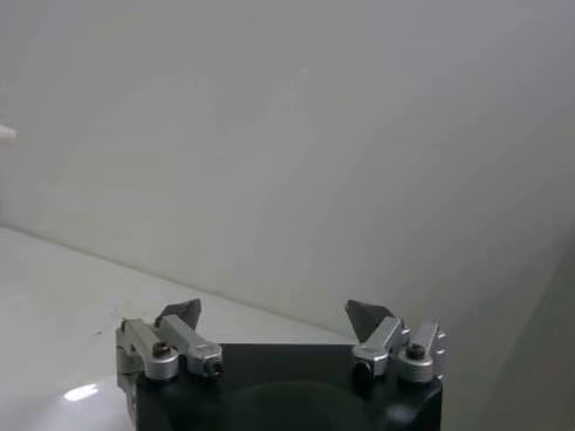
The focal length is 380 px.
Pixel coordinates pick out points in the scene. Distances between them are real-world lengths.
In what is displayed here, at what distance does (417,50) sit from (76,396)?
559 millimetres

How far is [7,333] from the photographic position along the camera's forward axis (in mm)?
348

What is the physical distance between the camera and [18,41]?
536 millimetres

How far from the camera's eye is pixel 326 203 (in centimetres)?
57.8

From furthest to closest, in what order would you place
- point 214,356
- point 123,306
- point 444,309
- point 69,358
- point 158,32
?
point 444,309 > point 158,32 > point 123,306 > point 69,358 > point 214,356

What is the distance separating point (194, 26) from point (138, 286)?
0.382 meters

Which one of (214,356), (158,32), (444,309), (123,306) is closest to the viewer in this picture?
(214,356)

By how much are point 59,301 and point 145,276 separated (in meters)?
0.156

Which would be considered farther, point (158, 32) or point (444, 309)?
point (444, 309)

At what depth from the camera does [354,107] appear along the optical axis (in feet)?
1.816

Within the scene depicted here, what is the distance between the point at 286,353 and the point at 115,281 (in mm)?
442

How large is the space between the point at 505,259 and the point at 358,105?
1.019ft

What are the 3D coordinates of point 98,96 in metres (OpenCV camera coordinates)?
(-0.283, -0.178, 0.552)

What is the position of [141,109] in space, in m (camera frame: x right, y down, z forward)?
(-0.219, -0.158, 0.556)

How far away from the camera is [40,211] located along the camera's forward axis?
57.4 cm

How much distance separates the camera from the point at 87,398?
0.279 meters

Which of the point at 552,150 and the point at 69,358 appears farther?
the point at 552,150

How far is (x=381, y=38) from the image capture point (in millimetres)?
537

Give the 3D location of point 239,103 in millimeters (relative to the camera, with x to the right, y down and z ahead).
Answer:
(-71, -163, 555)

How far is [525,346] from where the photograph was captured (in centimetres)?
61.0

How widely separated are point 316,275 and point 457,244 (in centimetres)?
21.0

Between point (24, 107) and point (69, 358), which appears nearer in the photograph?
point (69, 358)

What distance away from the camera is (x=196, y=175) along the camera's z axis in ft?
1.872
